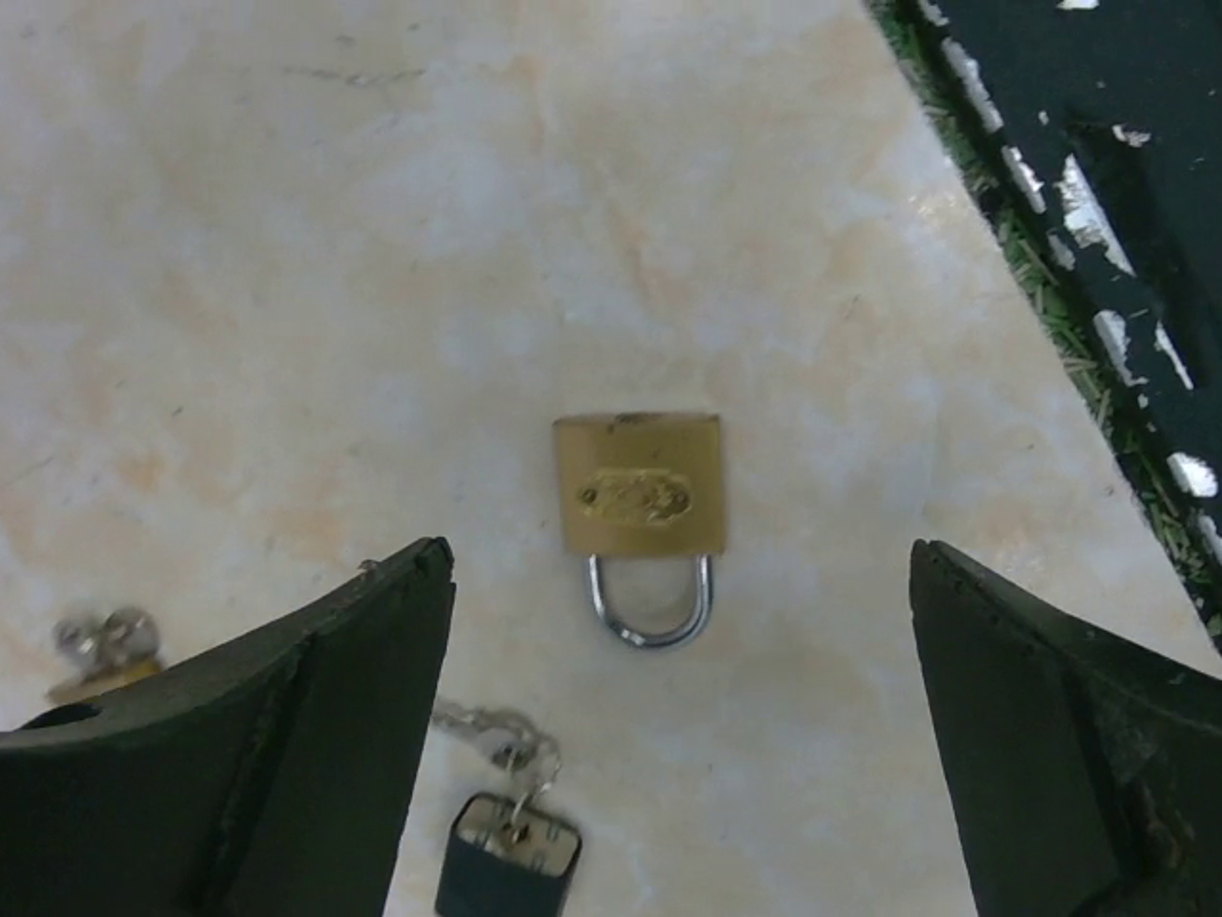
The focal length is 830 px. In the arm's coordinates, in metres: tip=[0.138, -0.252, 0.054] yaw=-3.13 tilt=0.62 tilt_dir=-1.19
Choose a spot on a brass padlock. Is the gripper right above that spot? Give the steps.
Brass padlock: at (640, 459)
Where the gripper would land: (719, 502)
Error right in the image ≈ -0.017 m
Error up in the image ≈ 0.010 m
Image right, in the arm's axes = (cos(yaw), sin(yaw)) = (cos(-3.13), sin(-3.13)) = (-1.000, -0.012)
Image up, in the arm's axes = (-sin(yaw), cos(yaw)) = (0.012, -1.000)
Move = error right × image right + error up × image up = -0.017 × (-1.000, -0.012) + 0.010 × (0.012, -1.000) = (0.017, -0.010) m
Target = tip + move = (0.138, -0.252) + (0.017, -0.010) = (0.155, -0.262) m
Distance to move = √(0.017² + (-0.010)²) = 0.01972 m
Lined up (within 0.02 m)? 0.01972 < 0.02, so yes
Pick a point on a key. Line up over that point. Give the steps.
Key: at (512, 854)
Where the gripper would land: (719, 502)
Error right in the image ≈ -0.050 m
Error up in the image ≈ -0.096 m
Image right, in the arm's axes = (cos(yaw), sin(yaw)) = (cos(-3.13), sin(-3.13)) = (-1.000, -0.012)
Image up, in the arm's axes = (-sin(yaw), cos(yaw)) = (0.012, -1.000)
Move = error right × image right + error up × image up = -0.050 × (-1.000, -0.012) + (-0.096) × (0.012, -1.000) = (0.049, 0.097) m
Target = tip + move = (0.138, -0.252) + (0.049, 0.097) = (0.187, -0.155) m
Distance to move = √(0.049² + 0.097²) = 0.109 m
Already lined up (within 0.02 m)? 0.109 ≥ 0.02, so no
